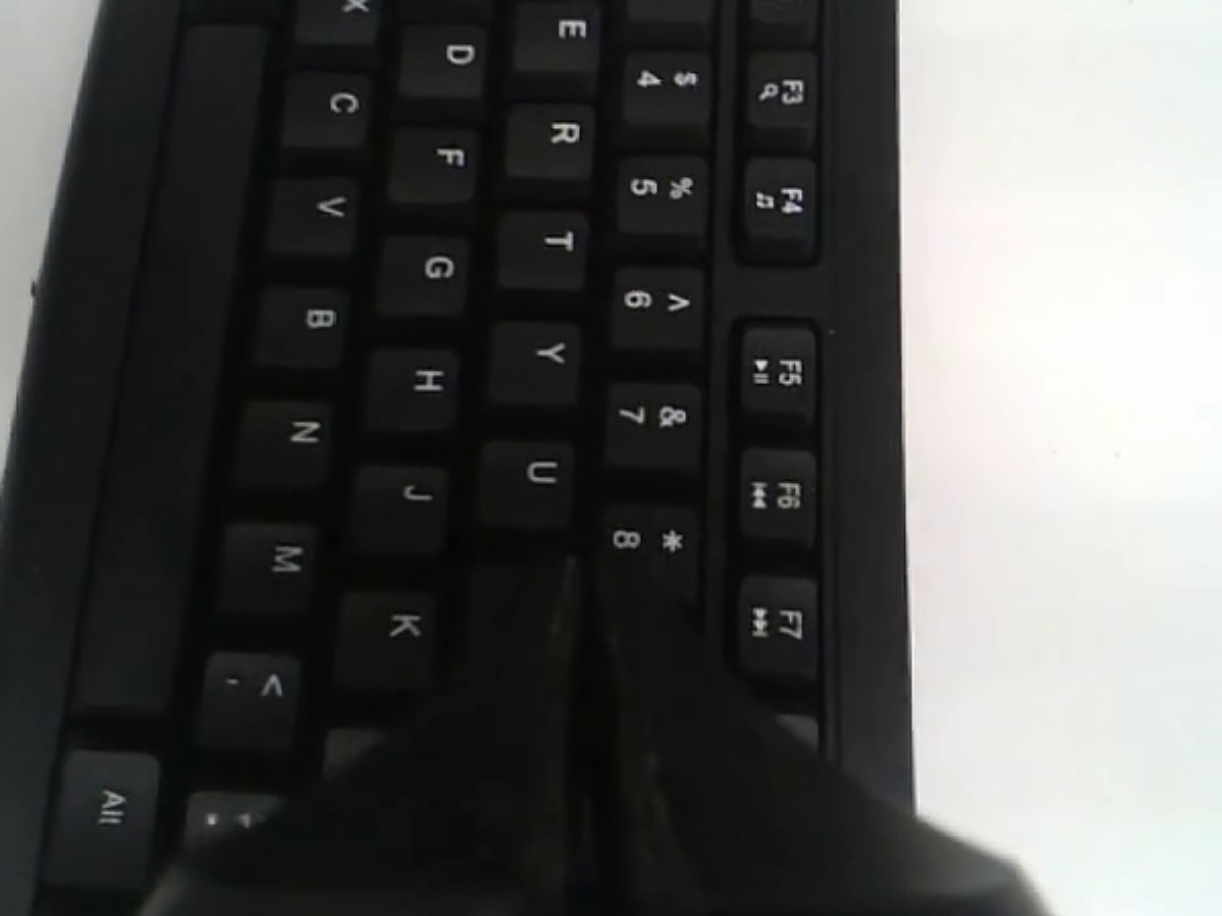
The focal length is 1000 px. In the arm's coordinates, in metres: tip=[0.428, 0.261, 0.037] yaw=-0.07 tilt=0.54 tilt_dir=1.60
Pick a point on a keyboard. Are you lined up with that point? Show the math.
Keyboard: at (464, 258)
Going straight down, the gripper lands at: (591, 658)
Gap right in the picture ≈ -0.021 m
Gap up in the picture ≈ 0.063 m
Picture right, in the arm's axes = (cos(yaw), sin(yaw)) = (cos(-0.07), sin(-0.07)) = (0.998, -0.070)
Picture up, in the arm's axes = (-sin(yaw), cos(yaw)) = (0.070, 0.998)
Move = gap right * picture right + gap up * picture up = -0.021 * (0.998, -0.070) + 0.063 * (0.070, 0.998) = (-0.017, 0.064) m
Goal = tip + move = (0.428, 0.261) + (-0.017, 0.064) = (0.411, 0.325) m
Distance to move = sqrt((-0.017)^2 + 0.064^2) = 0.066 m
Lined up (within 0.02 m)? 0.066 >= 0.02, so no
